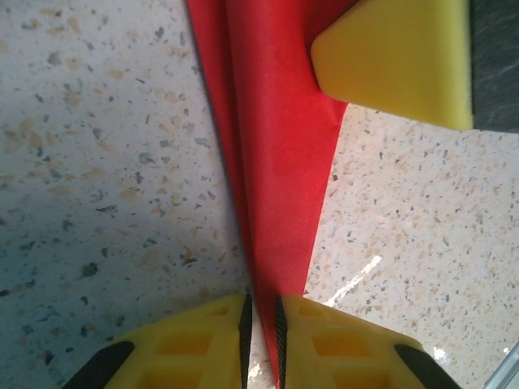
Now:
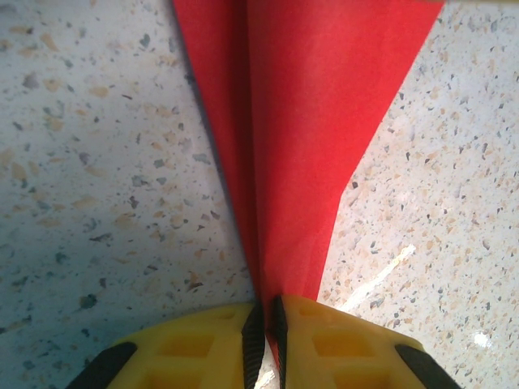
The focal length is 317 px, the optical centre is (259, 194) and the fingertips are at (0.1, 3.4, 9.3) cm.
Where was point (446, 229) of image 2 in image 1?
[412, 224]
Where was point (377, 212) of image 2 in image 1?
[353, 204]
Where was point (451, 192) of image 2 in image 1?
[417, 191]
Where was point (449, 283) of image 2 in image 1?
[414, 274]
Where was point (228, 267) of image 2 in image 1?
[220, 246]
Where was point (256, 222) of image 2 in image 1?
[248, 204]
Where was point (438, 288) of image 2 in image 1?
[404, 279]
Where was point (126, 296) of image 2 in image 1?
[125, 266]
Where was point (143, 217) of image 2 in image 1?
[147, 192]
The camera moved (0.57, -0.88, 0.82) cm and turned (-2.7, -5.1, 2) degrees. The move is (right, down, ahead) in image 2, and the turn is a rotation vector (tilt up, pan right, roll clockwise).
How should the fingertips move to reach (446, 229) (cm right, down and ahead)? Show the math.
Same point in image 1: (412, 224)
Lens distortion: small
Corrected for the turn = (412, 224) rotated by (2.7, 5.1, -2) degrees = (449, 204)
Parallax in y = 204 - 229 = -25 px
Pixels from centre = 204 - 194 = 10 px
Depth = (focal length * move down - pixels from centre * move ahead) / parallax = (317 * (-0.88) - 10 * 0.82) / (-25) = (-278.96 - 8.2) / (-25) = -287.16 / (-25) = 11.5 cm
Right of the camera = (x - centre x) * depth / focal length = (446 - 259) * 11.5 / 317 = 6.8 cm
Down from the camera = (y - centre y) * depth / focal length = (229 - 194) * 11.5 / 317 = 1.3 cm
From the fingertips = (right, down, depth) - fingertips = (6.8, 1.3, 11.5) - (0.1, 3.4, 9.3) = (6.7, -2.1, 2.2) cm
Between the fingers? no
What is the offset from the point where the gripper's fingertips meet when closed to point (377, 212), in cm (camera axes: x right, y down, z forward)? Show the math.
Same point in image 1: (353, 204)
Lens distortion: small
Corrected for the turn = (353, 204) rotated by (2.7, 5.1, -2) degrees = (385, 185)
Parallax in y = 185 - 212 = -27 px
Pixels from centre = 185 - 194 = -9 px
Depth = (focal length * move down - pixels from centre * move ahead) / parallax = (317 * (-0.88) - (-9) * 0.82) / (-27) = (-278.96 - (-7.38)) / (-27) = -271.58 / (-27) = 10.1 cm
Right of the camera = (x - centre x) * depth / focal length = (377 - 259) * 10.1 / 317 = 3.8 cm
Down from the camera = (y - centre y) * depth / focal length = (212 - 194) * 10.1 / 317 = 0.6 cm
From the fingertips = (right, down, depth) - fingertips = (3.8, 0.6, 10.1) - (0.1, 3.4, 9.3) = (3.7, -2.8, 0.8) cm
Between the fingers? no
